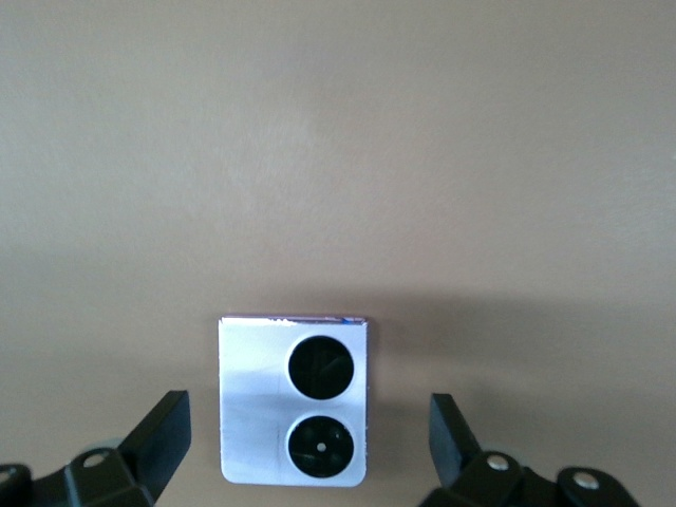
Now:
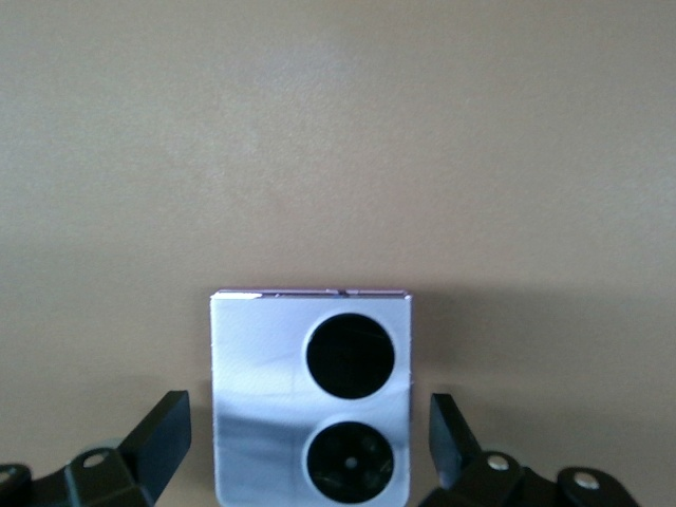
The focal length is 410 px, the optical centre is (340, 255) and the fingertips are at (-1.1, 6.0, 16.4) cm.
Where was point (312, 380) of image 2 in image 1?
[292, 385]
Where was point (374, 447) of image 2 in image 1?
[338, 435]
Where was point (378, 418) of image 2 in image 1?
[342, 414]
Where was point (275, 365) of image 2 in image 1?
[265, 373]
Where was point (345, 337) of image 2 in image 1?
[318, 353]
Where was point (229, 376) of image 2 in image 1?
[232, 380]
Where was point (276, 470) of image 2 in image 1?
[266, 451]
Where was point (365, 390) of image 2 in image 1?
[332, 393]
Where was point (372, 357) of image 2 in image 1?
[337, 368]
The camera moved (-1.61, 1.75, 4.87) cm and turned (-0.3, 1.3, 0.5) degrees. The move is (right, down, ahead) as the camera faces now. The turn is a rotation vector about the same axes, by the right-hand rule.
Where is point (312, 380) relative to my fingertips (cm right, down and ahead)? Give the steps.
Same point in image 1: (292, 385)
Lens distortion: small
Corrected for the turn = (292, 385) rotated by (0.3, -1.3, -0.5) degrees = (284, 383)
Parallax in x = 284 - 312 = -28 px
Pixels from centre = 284 - 340 = -56 px
Depth = (focal length * move right - pixels from centre * move ahead) / parallax = (410 * (-1.61) - (-56) * 4.87) / (-28) = (-660.1 - (-272.72)) / (-28) = -387.38 / (-28) = 13.8 cm
Right of the camera = (x - centre x) * depth / focal length = (312 - 340) * 13.8 / 410 = -0.9 cm
Down from the camera = (y - centre y) * depth / focal length = (380 - 255) * 13.8 / 410 = 4.2 cm
From the fingertips = (right, down, depth) - fingertips = (-0.9, 4.2, 13.8) - (-1.1, 6.0, 16.4) = (0.2, -1.8, -2.6) cm
Would the fingertips close on that exact spot? no
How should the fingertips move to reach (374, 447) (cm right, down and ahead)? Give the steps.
Same point in image 1: (338, 435)
Lens distortion: small
Corrected for the turn = (338, 435) rotated by (0.3, -1.3, -0.5) degrees = (330, 433)
Parallax in x = 330 - 374 = -44 px
Pixels from centre = 330 - 340 = -10 px
Depth = (focal length * move right - pixels from centre * move ahead) / parallax = (410 * (-1.61) - (-10) * 4.87) / (-44) = (-660.1 - (-48.7)) / (-44) = -611.4 / (-44) = 13.9 cm
Right of the camera = (x - centre x) * depth / focal length = (374 - 340) * 13.9 / 410 = 1.2 cm
Down from the camera = (y - centre y) * depth / focal length = (447 - 255) * 13.9 / 410 = 6.5 cm
From the fingertips = (right, down, depth) - fingertips = (1.2, 6.5, 13.9) - (-1.1, 6.0, 16.4) = (2.3, 0.5, -2.5) cm
Would the fingertips close on that exact spot? maybe
